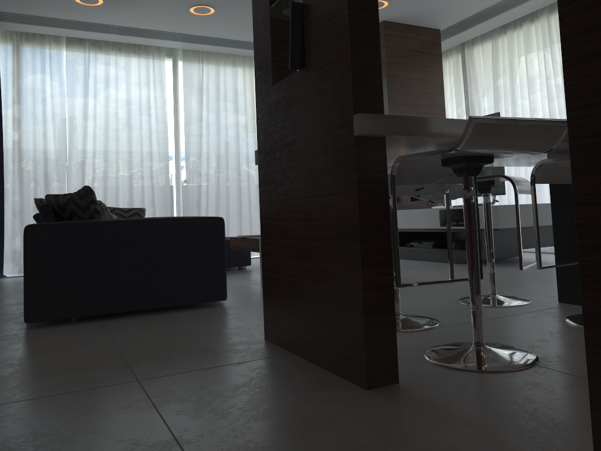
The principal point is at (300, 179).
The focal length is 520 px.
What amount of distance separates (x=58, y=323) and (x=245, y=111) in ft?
14.2

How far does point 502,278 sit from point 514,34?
3.48 meters

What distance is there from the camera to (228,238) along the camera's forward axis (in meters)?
5.19

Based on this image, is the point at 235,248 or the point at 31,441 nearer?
the point at 31,441

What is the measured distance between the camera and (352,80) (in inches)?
58.1

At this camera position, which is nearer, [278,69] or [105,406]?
[105,406]

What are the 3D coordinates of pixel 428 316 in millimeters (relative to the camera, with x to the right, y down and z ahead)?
(585, 627, 2363)

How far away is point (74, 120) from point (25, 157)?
2.09ft

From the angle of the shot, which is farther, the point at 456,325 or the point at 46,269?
the point at 46,269

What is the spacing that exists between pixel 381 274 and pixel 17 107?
523 cm

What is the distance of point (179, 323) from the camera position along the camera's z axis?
8.03 feet

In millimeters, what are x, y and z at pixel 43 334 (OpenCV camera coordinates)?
(-1159, 700, 2340)

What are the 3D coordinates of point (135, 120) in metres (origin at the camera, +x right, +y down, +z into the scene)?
(-1.93, -0.69, 6.07)

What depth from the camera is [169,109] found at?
6.33 m

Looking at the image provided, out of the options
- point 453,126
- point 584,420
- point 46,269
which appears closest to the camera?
point 584,420

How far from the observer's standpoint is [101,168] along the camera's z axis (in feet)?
19.1

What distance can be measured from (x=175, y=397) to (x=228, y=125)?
17.3ft

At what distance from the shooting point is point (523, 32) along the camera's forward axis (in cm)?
575

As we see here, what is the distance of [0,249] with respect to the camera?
17.3 ft

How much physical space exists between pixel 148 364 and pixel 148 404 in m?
0.41

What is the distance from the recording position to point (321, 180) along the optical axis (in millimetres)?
1632

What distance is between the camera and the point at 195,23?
546cm

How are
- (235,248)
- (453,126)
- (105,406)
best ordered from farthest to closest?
1. (235,248)
2. (453,126)
3. (105,406)
